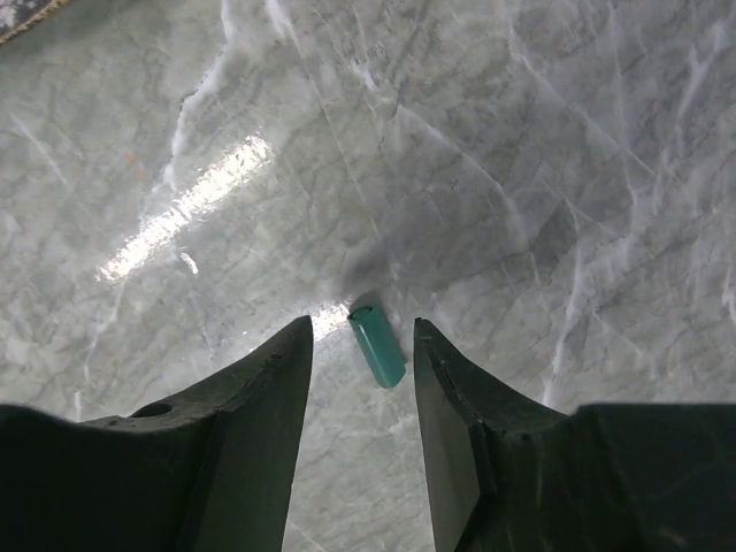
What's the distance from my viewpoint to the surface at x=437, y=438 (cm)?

8.7cm

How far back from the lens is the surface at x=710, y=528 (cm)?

2.9cm

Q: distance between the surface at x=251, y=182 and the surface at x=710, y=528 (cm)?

14.9cm

